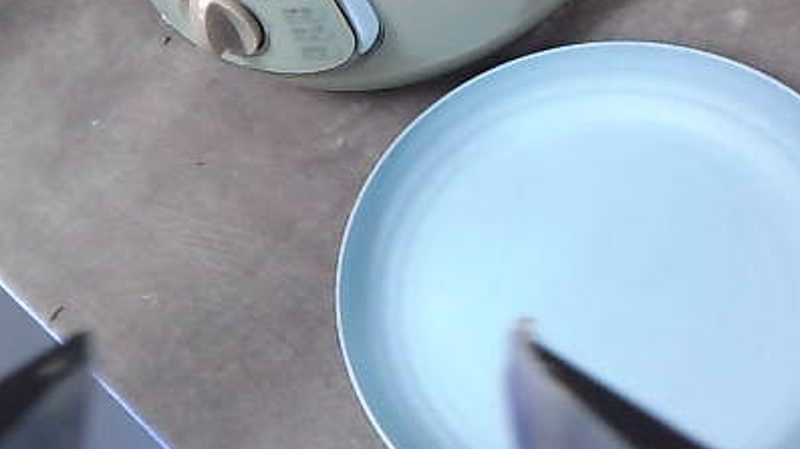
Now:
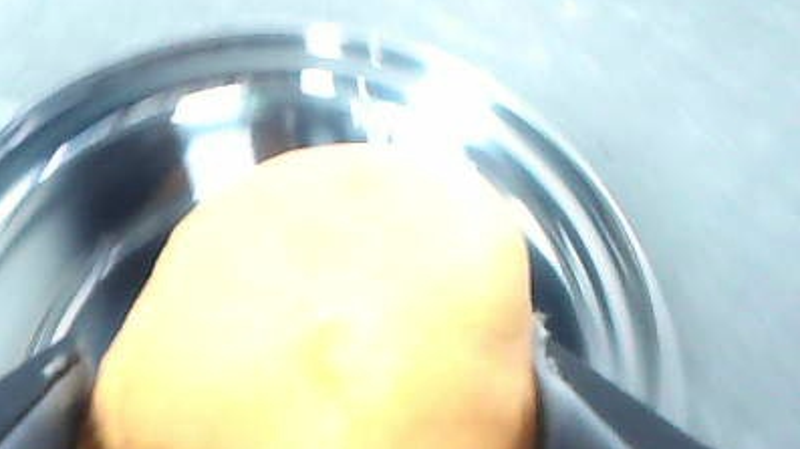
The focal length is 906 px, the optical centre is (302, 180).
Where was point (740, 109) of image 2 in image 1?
out of view
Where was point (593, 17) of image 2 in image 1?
out of view
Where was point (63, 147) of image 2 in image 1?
out of view
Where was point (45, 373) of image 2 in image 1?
on the gripper
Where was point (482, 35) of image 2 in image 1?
out of view
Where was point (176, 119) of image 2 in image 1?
out of view
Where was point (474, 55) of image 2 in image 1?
out of view
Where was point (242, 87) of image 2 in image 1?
out of view
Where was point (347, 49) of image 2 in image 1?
out of view
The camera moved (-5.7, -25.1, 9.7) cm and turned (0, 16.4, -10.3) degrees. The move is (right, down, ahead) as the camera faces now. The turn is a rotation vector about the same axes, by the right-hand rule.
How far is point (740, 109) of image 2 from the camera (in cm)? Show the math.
In image 1: out of view, so can't triangulate
Depth by eye ~ 44.6 cm
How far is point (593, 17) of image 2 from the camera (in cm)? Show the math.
In image 1: out of view, so can't triangulate
Depth by eye ~ 47.4 cm
